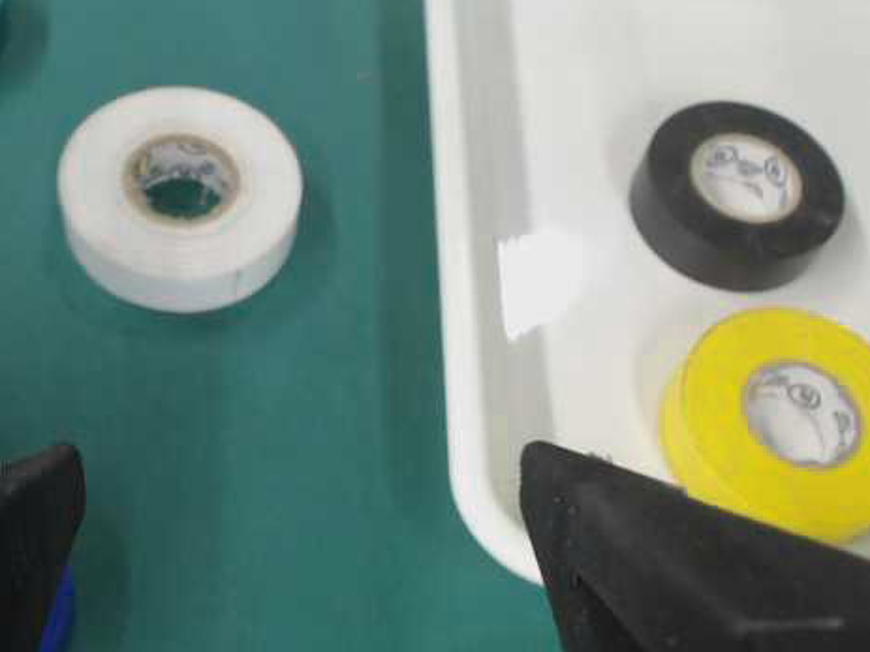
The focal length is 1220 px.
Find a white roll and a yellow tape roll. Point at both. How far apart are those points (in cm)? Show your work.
White roll: at (179, 179), depth: about 39.8 cm
Yellow tape roll: at (792, 433), depth: about 36.7 cm
Gap in the image plane: about 20.5 cm
Depth gap = 39.8 - 36.7 = 3.1 cm
Distance = sqrt(gap in the image plane^2 + depth gap^2) = sqrt(20.5^2 + 3.1^2) = 20.7 cm
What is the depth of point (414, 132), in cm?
42.1
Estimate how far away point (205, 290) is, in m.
0.37
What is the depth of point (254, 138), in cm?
39.2
